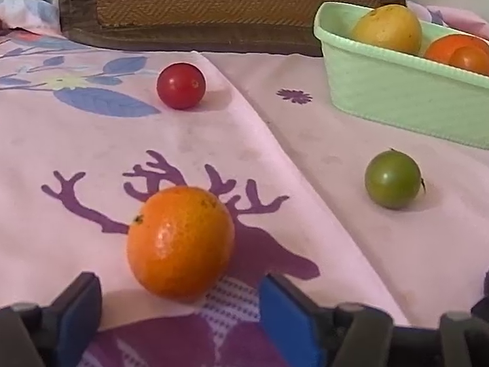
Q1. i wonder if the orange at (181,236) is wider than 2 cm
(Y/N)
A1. Y

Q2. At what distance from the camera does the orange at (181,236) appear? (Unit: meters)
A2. around 0.151 m

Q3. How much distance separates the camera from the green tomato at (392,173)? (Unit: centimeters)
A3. around 21.9 cm

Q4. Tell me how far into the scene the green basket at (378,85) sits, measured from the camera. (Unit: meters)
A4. around 0.297 m

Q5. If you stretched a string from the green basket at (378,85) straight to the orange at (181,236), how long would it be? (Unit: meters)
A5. around 0.206 m

